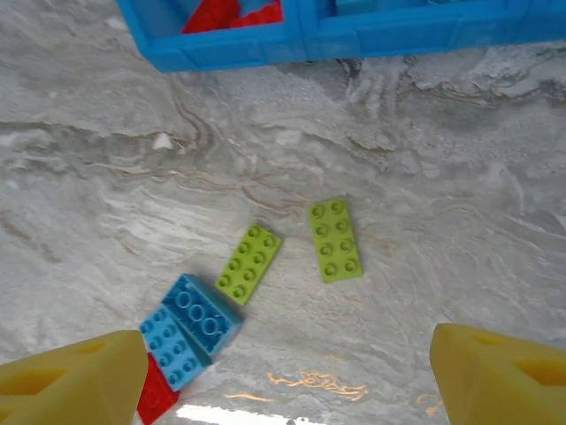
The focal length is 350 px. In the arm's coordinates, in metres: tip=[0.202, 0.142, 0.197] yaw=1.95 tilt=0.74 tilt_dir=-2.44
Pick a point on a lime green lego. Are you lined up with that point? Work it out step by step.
Lime green lego: pixel (254, 254)
Where the gripper would land if it went straight down: (356, 316)
Gap right in the image ≈ -0.080 m
Gap up in the image ≈ 0.050 m
Image right, in the arm's axes = (cos(yaw), sin(yaw)) = (cos(1.95), sin(1.95)) = (-0.370, 0.929)
Image up, in the arm's axes = (-sin(yaw), cos(yaw)) = (-0.929, -0.370)
Move = gap right × image right + gap up × image up = -0.080 × (-0.370, 0.929) + 0.050 × (-0.929, -0.370) = (-0.017, -0.093) m
New position = tip + move = (0.202, 0.142) + (-0.017, -0.093) = (0.185, 0.049) m
Distance to move = √((-0.017)² + (-0.093)²) = 0.095 m
Lined up (within 0.02 m)? 0.095 ≥ 0.02, so no
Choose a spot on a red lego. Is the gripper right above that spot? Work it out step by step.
Red lego: pixel (157, 397)
Where the gripper would land if it went straight down: (356, 316)
Gap right in the image ≈ -0.158 m
Gap up in the image ≈ -0.061 m
Image right, in the arm's axes = (cos(yaw), sin(yaw)) = (cos(1.95), sin(1.95)) = (-0.370, 0.929)
Image up, in the arm's axes = (-sin(yaw), cos(yaw)) = (-0.929, -0.370)
Move = gap right × image right + gap up × image up = -0.158 × (-0.370, 0.929) + (-0.061) × (-0.929, -0.370) = (0.115, -0.124) m
New position = tip + move = (0.202, 0.142) + (0.115, -0.124) = (0.317, 0.018) m
Distance to move = √(0.115² + (-0.124)²) = 0.169 m
Lined up (within 0.02 m)? 0.169 ≥ 0.02, so no
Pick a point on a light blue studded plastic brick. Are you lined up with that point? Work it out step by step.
Light blue studded plastic brick: pixel (181, 360)
Where the gripper would land if it went straight down: (356, 316)
Gap right in the image ≈ -0.140 m
Gap up in the image ≈ -0.032 m
Image right, in the arm's axes = (cos(yaw), sin(yaw)) = (cos(1.95), sin(1.95)) = (-0.370, 0.929)
Image up, in the arm's axes = (-sin(yaw), cos(yaw)) = (-0.929, -0.370)
Move = gap right × image right + gap up × image up = -0.140 × (-0.370, 0.929) + (-0.032) × (-0.929, -0.370) = (0.082, -0.118) m
New position = tip + move = (0.202, 0.142) + (0.082, -0.118) = (0.284, 0.024) m
Distance to move = √(0.082² + (-0.118)²) = 0.144 m
Lined up (within 0.02 m)? 0.144 ≥ 0.02, so no
